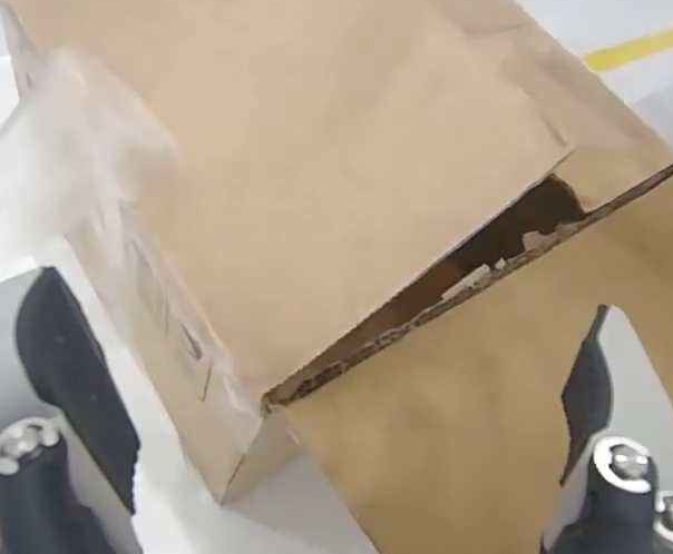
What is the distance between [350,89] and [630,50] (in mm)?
2555

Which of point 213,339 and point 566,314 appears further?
point 566,314

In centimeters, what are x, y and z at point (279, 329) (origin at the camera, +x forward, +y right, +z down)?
(17.7, -1.9, 1.8)

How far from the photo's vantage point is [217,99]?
0.630ft

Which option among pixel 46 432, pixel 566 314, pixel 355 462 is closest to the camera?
pixel 46 432

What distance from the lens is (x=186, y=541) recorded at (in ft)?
0.912

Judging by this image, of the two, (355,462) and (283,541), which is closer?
(355,462)

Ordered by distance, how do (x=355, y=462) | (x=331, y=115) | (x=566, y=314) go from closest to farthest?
1. (x=355, y=462)
2. (x=331, y=115)
3. (x=566, y=314)

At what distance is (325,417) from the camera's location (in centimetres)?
16.4

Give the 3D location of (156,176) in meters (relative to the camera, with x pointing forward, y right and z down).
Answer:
(0.194, -0.065, -0.037)

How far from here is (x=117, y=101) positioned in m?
0.200

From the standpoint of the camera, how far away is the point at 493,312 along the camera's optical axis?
202mm

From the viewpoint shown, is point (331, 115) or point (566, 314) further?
point (566, 314)

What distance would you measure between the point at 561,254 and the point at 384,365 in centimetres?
10.4

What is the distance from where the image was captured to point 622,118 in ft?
1.038

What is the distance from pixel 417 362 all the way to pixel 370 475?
0.043 meters

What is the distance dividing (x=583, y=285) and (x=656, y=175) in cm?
11.8

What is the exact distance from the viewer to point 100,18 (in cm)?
21.0

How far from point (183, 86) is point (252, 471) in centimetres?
17.8

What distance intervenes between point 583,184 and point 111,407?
239 mm

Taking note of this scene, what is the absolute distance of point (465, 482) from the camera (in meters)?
0.161

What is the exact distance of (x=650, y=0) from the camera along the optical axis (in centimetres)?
263.9

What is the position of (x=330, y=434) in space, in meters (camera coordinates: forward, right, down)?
(0.161, -0.002, 0.048)
